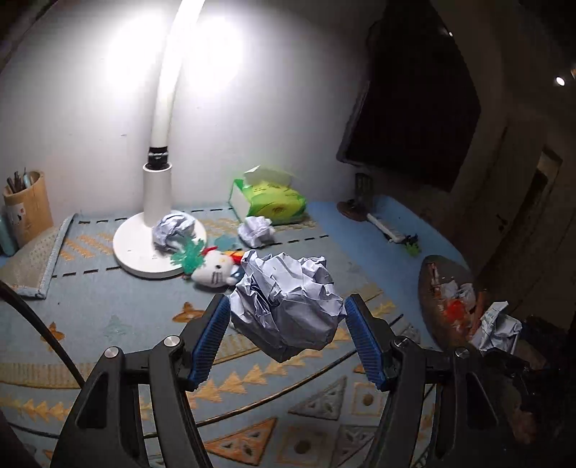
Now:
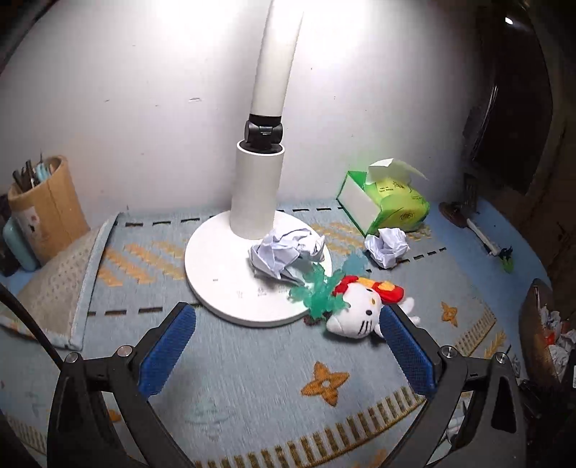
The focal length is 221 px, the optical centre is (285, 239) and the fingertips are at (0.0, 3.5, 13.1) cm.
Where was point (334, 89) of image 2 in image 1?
[215, 120]
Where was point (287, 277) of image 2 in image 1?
[169, 246]
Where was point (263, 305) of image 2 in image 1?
[155, 265]
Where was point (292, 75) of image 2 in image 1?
[181, 116]
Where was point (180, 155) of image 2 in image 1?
[114, 173]
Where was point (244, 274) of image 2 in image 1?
[149, 248]
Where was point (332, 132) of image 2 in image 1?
[217, 152]
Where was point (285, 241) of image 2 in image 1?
[167, 221]
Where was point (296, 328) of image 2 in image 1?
[177, 280]
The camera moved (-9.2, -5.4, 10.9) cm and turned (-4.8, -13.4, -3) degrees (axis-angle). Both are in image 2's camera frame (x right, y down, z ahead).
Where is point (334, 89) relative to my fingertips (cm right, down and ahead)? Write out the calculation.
In image 1: (215, 120)
Lens distortion: too large to triangulate
Depth by eye: about 22.5 cm
Right of the camera: about 6.1 cm
Down from the camera: about -18.8 cm
From the fingertips = (right, down, depth) - fingertips = (6.1, -18.8, 22.5) - (0.0, 3.5, 13.1) = (6.1, -22.3, 9.4) cm
If I closed now, would that point be between the fingertips? no
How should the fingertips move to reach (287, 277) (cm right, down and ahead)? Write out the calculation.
In image 1: (169, 246)
Lens distortion: too large to triangulate
Depth by eye: about 19.8 cm
Right of the camera = (x - centre x) * depth / focal length = (287 - 285) * 19.8 / 221 = 0.2 cm
Down from the camera = (y - centre y) * depth / focal length = (277 - 239) * 19.8 / 221 = 3.4 cm
From the fingertips = (right, down, depth) - fingertips = (0.2, 3.4, 19.8) - (0.0, 3.5, 13.1) = (0.2, -0.1, 6.7) cm
If I closed now, would that point be between the fingertips? no
